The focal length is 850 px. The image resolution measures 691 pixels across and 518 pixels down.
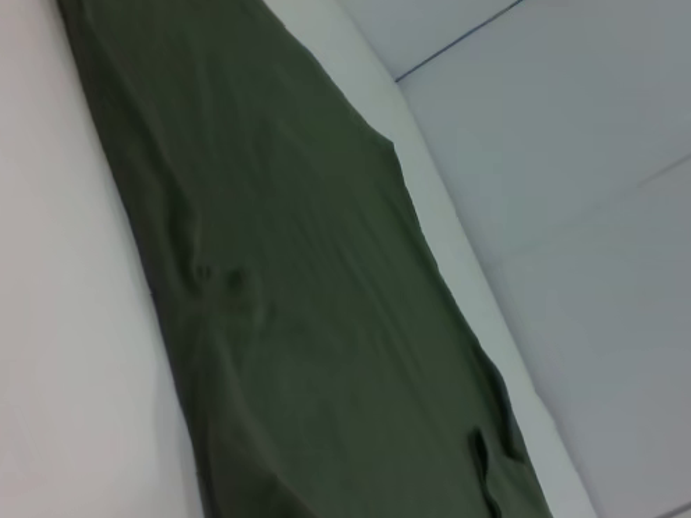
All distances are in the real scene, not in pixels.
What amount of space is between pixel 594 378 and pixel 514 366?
113 millimetres

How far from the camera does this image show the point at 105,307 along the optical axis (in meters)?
0.274

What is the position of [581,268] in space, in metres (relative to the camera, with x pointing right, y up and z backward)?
(0.299, -0.012, -1.074)

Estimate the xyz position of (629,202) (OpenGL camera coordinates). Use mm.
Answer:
(361, 72, -1082)

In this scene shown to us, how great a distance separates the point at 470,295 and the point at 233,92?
0.496 metres

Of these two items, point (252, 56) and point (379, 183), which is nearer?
point (252, 56)

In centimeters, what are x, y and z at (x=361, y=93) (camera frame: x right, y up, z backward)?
(1.9, 19.1, -98.8)

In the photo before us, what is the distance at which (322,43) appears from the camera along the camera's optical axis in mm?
923

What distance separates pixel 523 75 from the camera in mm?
1251

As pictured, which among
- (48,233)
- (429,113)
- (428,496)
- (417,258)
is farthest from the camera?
(429,113)

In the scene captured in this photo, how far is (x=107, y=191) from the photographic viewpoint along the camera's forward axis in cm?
31.4

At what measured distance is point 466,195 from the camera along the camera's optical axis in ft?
3.986

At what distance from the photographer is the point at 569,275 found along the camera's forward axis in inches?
42.49

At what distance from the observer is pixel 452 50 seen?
1.336 meters

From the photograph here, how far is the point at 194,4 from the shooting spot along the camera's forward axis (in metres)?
0.543

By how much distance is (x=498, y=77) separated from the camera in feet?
4.175

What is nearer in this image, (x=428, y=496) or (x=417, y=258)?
(x=428, y=496)

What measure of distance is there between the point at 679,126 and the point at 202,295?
0.920 meters

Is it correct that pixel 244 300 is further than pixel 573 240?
No

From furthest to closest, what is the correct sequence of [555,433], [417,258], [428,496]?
[555,433], [417,258], [428,496]

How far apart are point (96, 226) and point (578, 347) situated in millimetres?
831

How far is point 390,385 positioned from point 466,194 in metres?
0.763

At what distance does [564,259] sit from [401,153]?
257 millimetres
